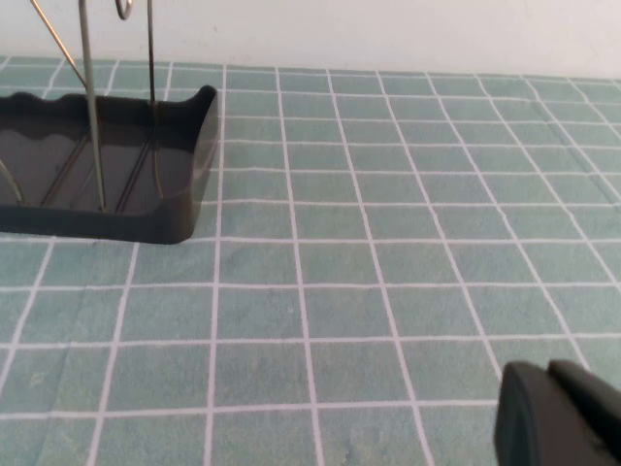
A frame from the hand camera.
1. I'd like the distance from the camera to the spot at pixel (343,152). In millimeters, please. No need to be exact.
448
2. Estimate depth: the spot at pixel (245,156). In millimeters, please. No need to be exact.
432
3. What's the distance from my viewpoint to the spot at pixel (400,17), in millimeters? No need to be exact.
537
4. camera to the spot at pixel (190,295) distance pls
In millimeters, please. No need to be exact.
323
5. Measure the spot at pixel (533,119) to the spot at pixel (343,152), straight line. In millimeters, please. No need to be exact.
183
